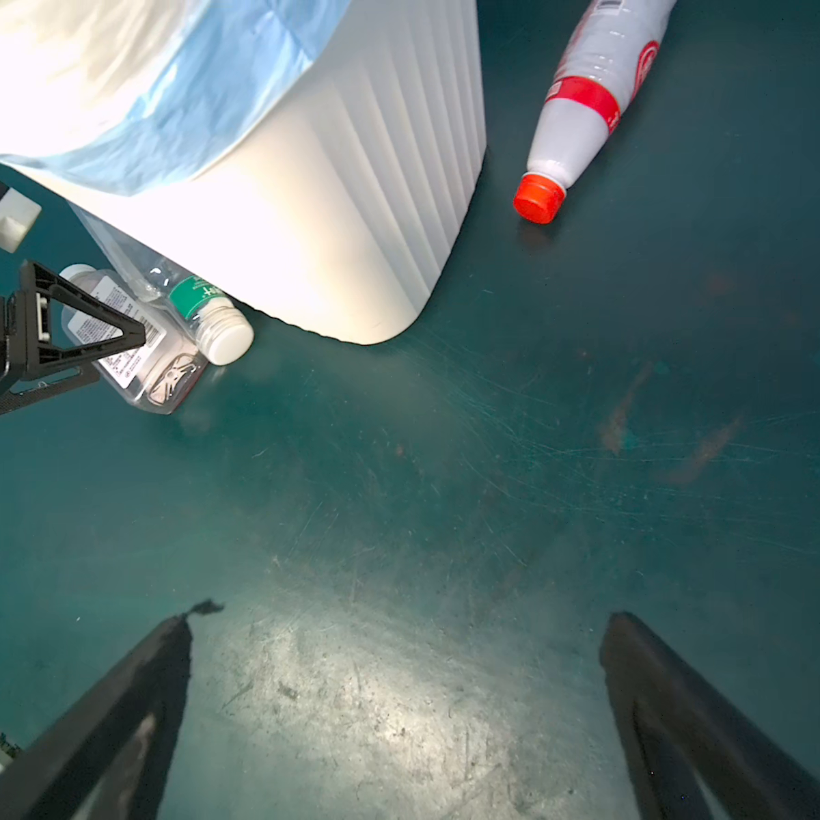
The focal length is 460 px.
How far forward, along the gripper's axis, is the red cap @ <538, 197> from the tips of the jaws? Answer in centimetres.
Along the gripper's pointing direction, the red cap @ <538, 197> lies ahead of the fingertips by 25.1 cm.
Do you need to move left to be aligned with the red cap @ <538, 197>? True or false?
False.
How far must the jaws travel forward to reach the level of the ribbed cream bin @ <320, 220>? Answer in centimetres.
To be level with the ribbed cream bin @ <320, 220>, the gripper must still advance 13.4 cm.
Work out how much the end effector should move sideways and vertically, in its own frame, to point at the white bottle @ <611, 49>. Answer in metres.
The in-plane displacement from the gripper axis to the white bottle @ <611, 49> amounts to 0.141 m to the right and 0.129 m up.
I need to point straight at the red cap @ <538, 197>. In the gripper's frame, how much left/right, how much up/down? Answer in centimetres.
To center the red cap @ <538, 197> on the tool axis, the gripper moves 10.0 cm to the right and 5.1 cm up.
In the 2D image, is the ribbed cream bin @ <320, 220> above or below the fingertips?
In the 2D image, the ribbed cream bin @ <320, 220> is above the fingertips.
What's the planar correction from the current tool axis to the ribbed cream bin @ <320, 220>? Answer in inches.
Aligning the claw with the ribbed cream bin @ <320, 220> in the tool frame takes 1.0 in to the left and 2.2 in up.
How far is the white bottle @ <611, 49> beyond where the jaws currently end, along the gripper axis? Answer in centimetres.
Along the tool axis, the white bottle @ <611, 49> sits beyond the tool tip by 27.6 cm.
